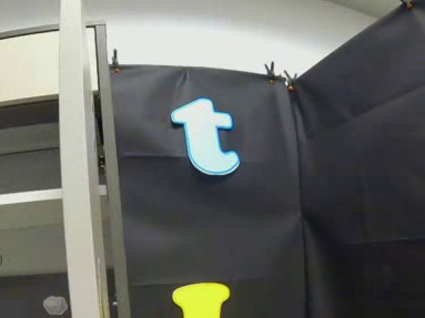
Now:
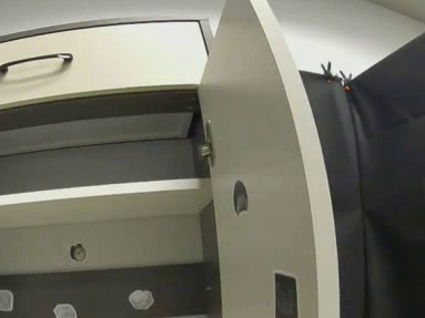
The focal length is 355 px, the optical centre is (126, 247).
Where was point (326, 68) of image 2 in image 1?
[269, 67]
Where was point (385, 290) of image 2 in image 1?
[325, 295]
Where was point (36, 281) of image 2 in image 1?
out of view
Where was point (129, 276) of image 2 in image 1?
[43, 282]
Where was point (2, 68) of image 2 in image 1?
out of view
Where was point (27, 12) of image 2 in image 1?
out of view
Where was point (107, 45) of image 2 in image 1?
[0, 59]
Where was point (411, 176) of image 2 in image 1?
[351, 176]
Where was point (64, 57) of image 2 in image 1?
out of view
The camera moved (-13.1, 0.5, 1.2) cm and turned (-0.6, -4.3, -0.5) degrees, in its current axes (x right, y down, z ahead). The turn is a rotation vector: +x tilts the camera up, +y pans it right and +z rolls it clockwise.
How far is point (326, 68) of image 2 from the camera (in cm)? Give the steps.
In image 1: (269, 67)
Lens distortion: too large to triangulate
Depth ≈ 99.1 cm
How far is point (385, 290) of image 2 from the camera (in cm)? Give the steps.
In image 1: (325, 295)
Lens distortion: too large to triangulate
Depth ≈ 84.5 cm
